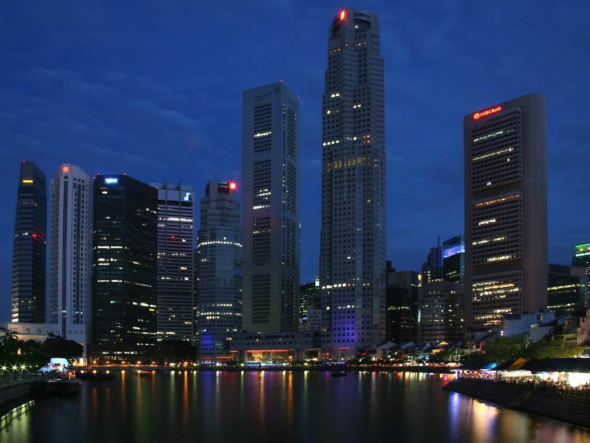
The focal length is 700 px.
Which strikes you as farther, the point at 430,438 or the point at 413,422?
the point at 413,422

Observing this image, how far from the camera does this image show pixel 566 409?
71.7 m

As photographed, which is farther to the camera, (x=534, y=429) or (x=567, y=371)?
(x=567, y=371)

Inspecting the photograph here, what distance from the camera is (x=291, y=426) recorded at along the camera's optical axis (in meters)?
73.6

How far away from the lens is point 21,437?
65.8m

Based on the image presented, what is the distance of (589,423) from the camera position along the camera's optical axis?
6575cm

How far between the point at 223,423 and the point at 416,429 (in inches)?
818

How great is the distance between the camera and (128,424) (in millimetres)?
76375

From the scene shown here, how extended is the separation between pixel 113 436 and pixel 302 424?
65.4ft

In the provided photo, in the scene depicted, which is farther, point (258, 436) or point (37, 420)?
point (37, 420)

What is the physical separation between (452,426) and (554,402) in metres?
12.7

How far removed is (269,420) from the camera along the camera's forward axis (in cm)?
7931

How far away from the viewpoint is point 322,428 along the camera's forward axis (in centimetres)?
7188

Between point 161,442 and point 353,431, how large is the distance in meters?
19.3

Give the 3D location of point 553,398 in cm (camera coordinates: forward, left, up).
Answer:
(7688, -2830, -1929)

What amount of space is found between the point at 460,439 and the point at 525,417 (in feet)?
53.0

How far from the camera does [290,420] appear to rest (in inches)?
3098

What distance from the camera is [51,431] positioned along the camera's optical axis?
7069 centimetres

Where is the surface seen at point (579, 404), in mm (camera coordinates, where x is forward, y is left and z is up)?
(70125, -28338, -18232)

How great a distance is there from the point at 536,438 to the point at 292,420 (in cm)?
2757

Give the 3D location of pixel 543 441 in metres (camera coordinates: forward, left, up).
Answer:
(59.50, -21.02, -18.59)
